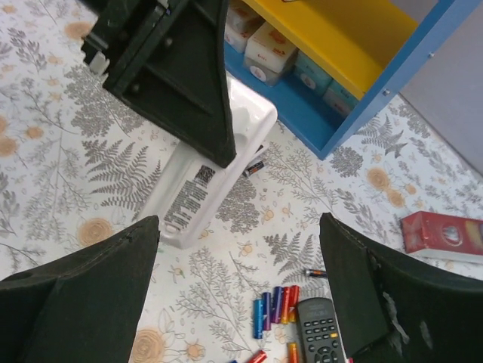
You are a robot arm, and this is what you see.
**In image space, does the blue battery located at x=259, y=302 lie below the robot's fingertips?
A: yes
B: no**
A: yes

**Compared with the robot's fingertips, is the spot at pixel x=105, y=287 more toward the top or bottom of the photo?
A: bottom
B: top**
A: bottom

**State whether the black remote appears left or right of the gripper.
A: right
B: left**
A: right

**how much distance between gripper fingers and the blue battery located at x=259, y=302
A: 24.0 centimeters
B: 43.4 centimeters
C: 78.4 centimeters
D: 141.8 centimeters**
A: 24.0 centimeters

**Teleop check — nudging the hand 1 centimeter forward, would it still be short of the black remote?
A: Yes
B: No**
A: Yes

